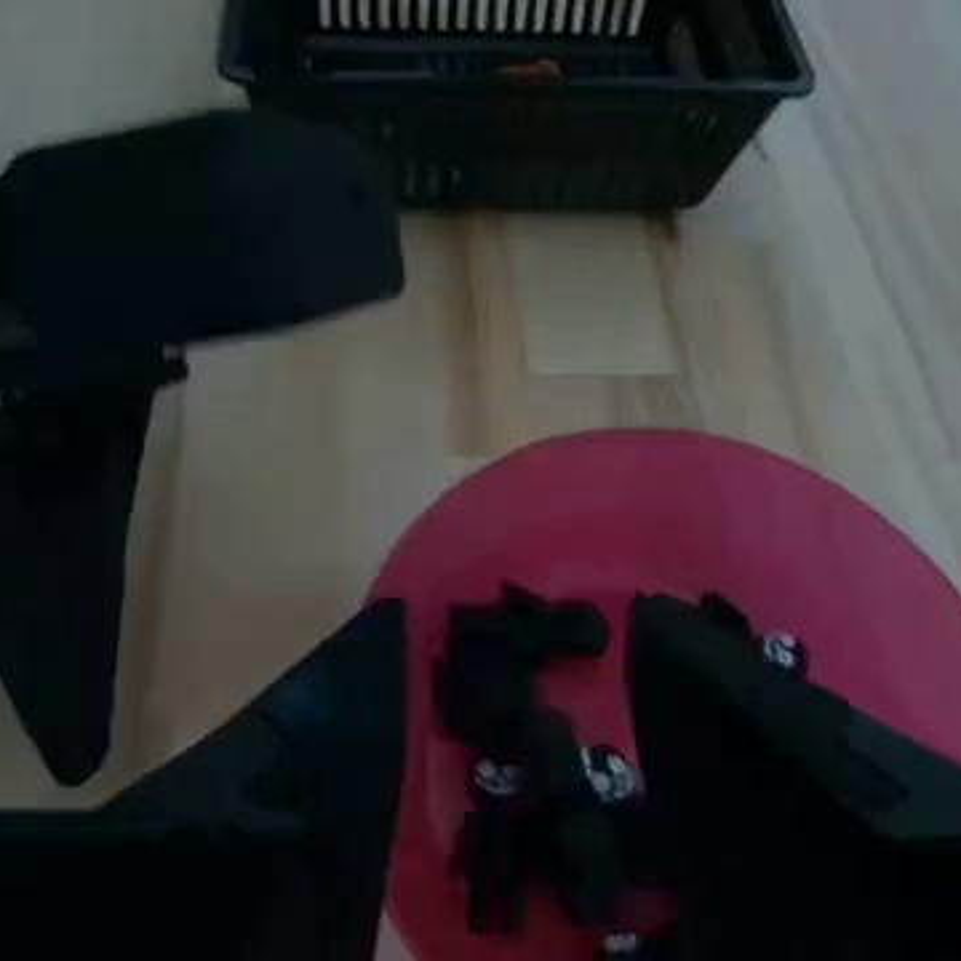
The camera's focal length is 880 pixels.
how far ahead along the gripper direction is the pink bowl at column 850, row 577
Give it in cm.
6.2 centimetres.
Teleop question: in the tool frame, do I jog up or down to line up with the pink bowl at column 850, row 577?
Down.
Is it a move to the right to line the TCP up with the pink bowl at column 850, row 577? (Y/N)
Y.
